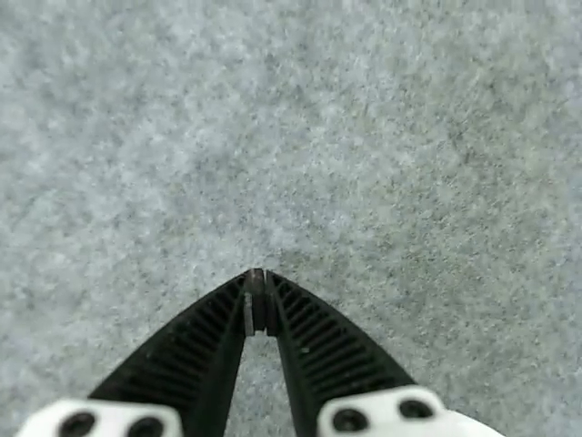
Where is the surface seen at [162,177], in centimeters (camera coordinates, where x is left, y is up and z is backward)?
(3.7, 1.1, -12.8)

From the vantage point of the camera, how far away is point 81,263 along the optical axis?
130 millimetres

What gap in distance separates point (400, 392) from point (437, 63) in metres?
0.10

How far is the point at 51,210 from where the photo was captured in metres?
0.13

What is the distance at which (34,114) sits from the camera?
0.12 metres

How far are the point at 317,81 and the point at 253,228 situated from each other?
1.99 inches

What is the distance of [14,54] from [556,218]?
183mm

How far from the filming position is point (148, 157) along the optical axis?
0.417 feet

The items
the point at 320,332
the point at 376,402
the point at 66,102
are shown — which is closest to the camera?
the point at 376,402

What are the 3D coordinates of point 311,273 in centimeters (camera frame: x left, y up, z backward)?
(-1.0, -2.0, -13.8)

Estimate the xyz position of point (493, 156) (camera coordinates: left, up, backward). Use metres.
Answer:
(-0.072, 0.019, -0.140)

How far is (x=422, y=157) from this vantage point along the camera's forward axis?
5.40 inches

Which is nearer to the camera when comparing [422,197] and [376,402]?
[376,402]

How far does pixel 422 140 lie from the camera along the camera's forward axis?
0.14m

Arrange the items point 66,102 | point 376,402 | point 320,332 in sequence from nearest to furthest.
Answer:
point 376,402, point 320,332, point 66,102

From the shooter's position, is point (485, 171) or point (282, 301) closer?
point (282, 301)

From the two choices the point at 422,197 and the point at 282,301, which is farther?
the point at 422,197

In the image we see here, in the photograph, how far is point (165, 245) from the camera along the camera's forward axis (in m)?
0.13

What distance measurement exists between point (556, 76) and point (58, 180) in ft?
0.54

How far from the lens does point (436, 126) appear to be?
136 mm

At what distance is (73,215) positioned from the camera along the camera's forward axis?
0.13 meters

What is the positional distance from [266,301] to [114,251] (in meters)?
0.05

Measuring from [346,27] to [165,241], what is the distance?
8.8cm
